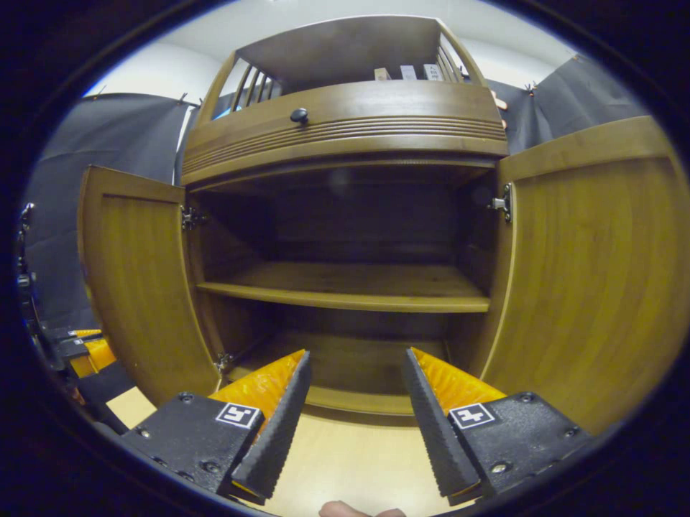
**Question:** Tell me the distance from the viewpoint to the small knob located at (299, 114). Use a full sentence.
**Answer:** The z-distance from the camera to the small knob located at (299, 114) is 25 cm.

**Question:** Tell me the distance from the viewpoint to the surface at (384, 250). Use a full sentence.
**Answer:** The z-distance from the camera to the surface at (384, 250) is 58 cm.

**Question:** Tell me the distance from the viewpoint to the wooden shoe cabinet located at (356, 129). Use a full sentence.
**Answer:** The z-distance from the camera to the wooden shoe cabinet located at (356, 129) is 25 cm.

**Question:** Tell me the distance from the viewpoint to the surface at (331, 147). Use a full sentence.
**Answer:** The z-distance from the camera to the surface at (331, 147) is 26 cm.

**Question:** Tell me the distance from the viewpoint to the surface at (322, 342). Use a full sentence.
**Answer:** The z-distance from the camera to the surface at (322, 342) is 68 cm.

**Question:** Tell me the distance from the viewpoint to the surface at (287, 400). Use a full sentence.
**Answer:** The z-distance from the camera to the surface at (287, 400) is 9 cm.

